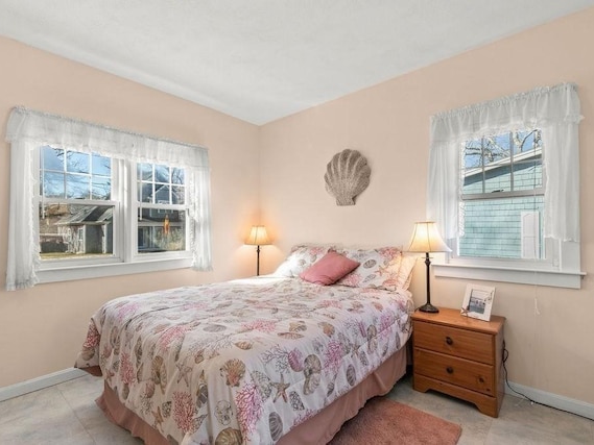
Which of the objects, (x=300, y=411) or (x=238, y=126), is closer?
(x=300, y=411)

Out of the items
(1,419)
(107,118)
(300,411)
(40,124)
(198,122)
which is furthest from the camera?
(198,122)

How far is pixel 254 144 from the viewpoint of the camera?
4153 millimetres

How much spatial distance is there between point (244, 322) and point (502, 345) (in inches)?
76.2

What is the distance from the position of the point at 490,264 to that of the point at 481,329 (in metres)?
0.62

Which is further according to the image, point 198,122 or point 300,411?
point 198,122

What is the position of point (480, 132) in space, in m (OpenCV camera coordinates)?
(1.41, -0.69, 2.48)

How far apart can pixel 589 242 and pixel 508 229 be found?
1.48 ft

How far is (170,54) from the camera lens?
99.1 inches

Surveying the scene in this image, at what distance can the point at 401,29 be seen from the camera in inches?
90.2

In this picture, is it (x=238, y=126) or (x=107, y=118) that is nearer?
(x=107, y=118)

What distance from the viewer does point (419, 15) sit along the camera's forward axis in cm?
215

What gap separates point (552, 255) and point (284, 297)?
1.90 meters

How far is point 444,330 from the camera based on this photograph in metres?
2.25

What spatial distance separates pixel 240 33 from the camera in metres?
2.28

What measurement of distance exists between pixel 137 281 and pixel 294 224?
1.82m

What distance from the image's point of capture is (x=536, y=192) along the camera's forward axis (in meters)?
2.37

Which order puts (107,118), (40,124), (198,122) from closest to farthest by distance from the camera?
(40,124) < (107,118) < (198,122)

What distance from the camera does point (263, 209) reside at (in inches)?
164

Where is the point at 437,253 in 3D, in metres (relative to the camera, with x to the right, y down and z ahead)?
(1.19, 0.27, 2.72)

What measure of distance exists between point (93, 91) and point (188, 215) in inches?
56.1

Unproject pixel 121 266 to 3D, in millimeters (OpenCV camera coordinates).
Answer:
(-1627, 406, 2823)

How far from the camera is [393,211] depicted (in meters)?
3.00
